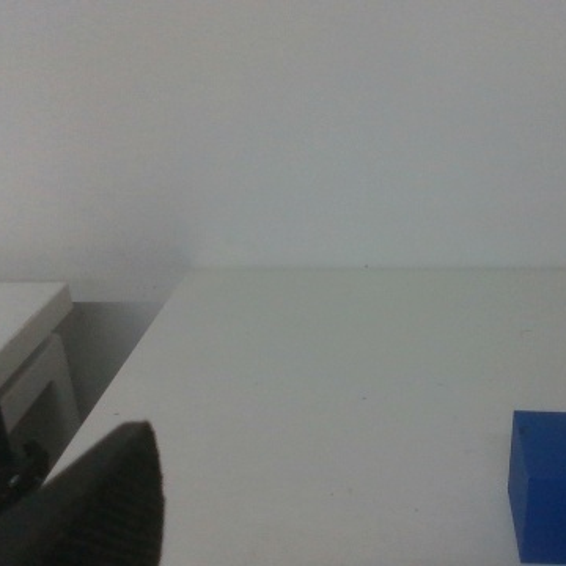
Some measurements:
Measured left/right from the fingertips, the blue cube sits 9 cm to the right.
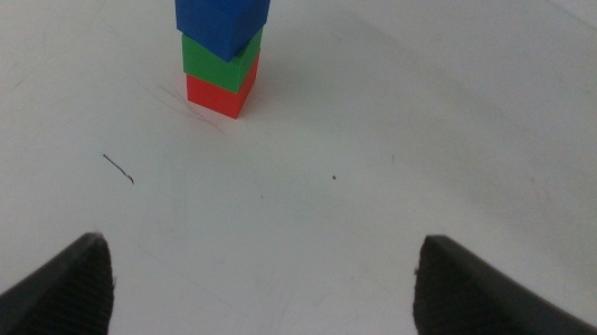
Measured left/right from the fingertips, the green cube sits 2 cm to the left.
